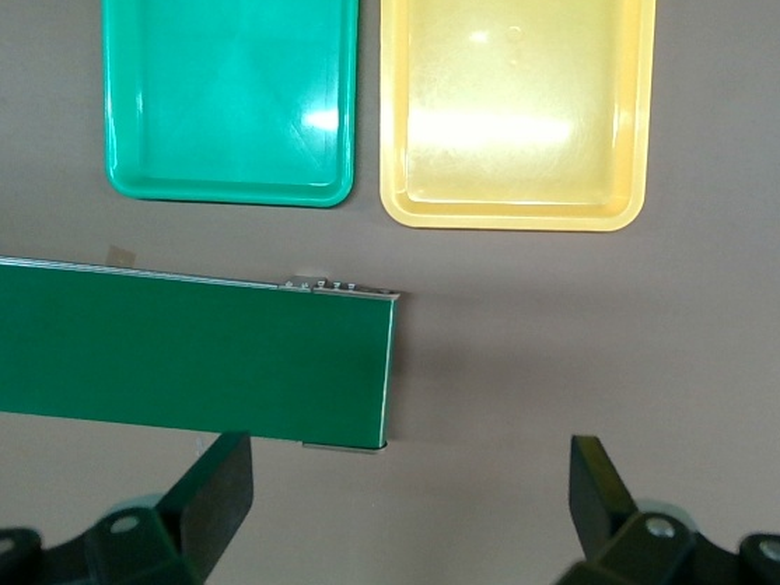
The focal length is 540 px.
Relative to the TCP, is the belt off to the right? no
